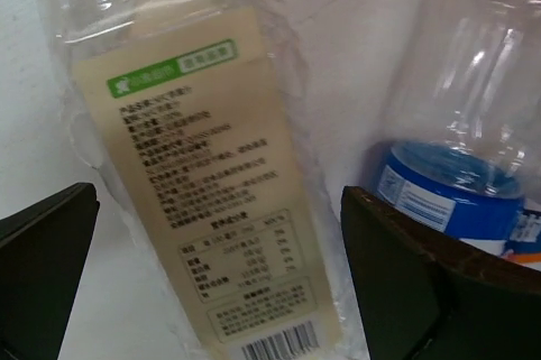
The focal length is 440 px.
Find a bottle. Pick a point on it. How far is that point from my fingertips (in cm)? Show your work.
Where the fingertips would meet: pixel (215, 195), depth: about 14.9 cm
Bottle: pixel (174, 45), depth: about 11.4 cm
Ahead = object depth - fingertip depth = 11.4 - 14.9 = -3.5 cm
Right of the fingertips: about -0.9 cm
Down from the fingertips: about -4.3 cm
Distance = sqrt(ahead^2 + right^2 + down^2) = sqrt((-3.5)^2 + (-0.9)^2 + (-4.3)^2) = 5.6 cm
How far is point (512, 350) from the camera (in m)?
0.06
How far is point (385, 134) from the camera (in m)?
0.23
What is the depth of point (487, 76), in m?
0.22
